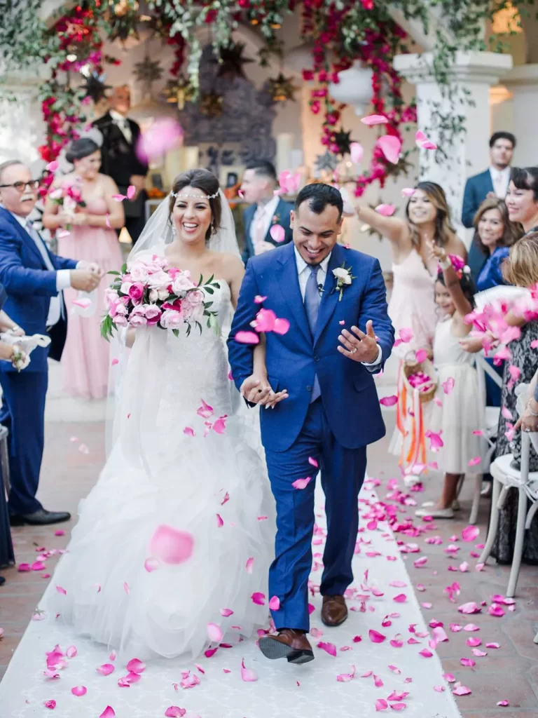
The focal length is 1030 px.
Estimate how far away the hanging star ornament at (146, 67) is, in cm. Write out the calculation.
Edge pixels: (133, 71), (163, 71)
Real size ≈ 32.0 cm
Size in pixels = 163 − 133 = 30 px
Distance from the camera = focal length × real size ÷ size in pixels = 1030 × 32.0 ÷ 30 = 1098.7 cm
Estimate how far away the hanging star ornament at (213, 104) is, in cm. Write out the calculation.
Edge pixels: (211, 91), (211, 118)
Real size ≈ 28.8 cm
Size in pixels = 118 − 91 = 27 px
Distance from the camera = focal length × real size ÷ size in pixels = 1030 × 28.8 ÷ 27 = 1098.7 cm
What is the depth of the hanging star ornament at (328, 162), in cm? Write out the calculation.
Edge pixels: (315, 161), (338, 161)
Real size ≈ 24.5 cm
Size in pixels = 338 − 315 = 23 px
Distance from the camera = focal length × real size ÷ size in pixels = 1030 × 24.5 ÷ 23 = 1097.2 cm
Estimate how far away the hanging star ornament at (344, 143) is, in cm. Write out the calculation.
Edge pixels: (341, 128), (348, 153)
Real size ≈ 27.4 cm
Size in pixels = √((348 − 341)² + (153 − 128)²) = 26 px
Distance from the camera = focal length × real size ÷ size in pixels = 1030 × 27.4 ÷ 26 = 1085.5 cm
